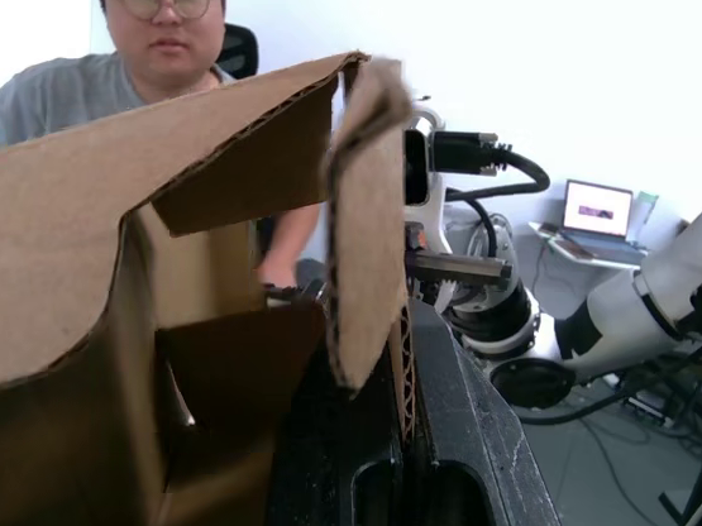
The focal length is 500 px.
Input: I want to know how far the spot at <507, 376> is from the camera. Round it. Say it as you would aloud.
Output: sixteen inches
Input: I want to know how far the spot at <120, 41> is from the camera. Round it. Say it as you would aloud.
Output: thirty-one inches
Input: I want to know how far the spot at <588, 383> is from the camera. Round it. Say it as you would aloud.
Output: seventeen inches
Input: I want to know how far the spot at <476, 297> is from the camera. Round it. Say it as you would aloud.
Output: fourteen inches
Input: I want to know how far the spot at <146, 14> is from the camera. Round it. Say it as you would aloud.
Output: thirty inches
Input: I want to know how far the spot at <122, 46> is from the camera. Round it. Say it as you would aloud.
Output: thirty-two inches
Input: Is the separation between the spot at <295, 448> and the camera under 2 inches? (yes/no)
Output: no
